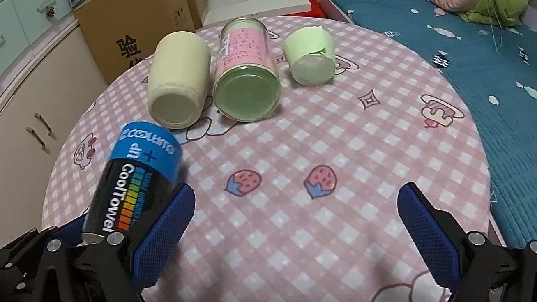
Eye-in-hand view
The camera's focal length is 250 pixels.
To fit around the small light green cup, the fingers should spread 55 mm.
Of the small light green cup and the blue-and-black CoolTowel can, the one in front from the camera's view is the blue-and-black CoolTowel can.
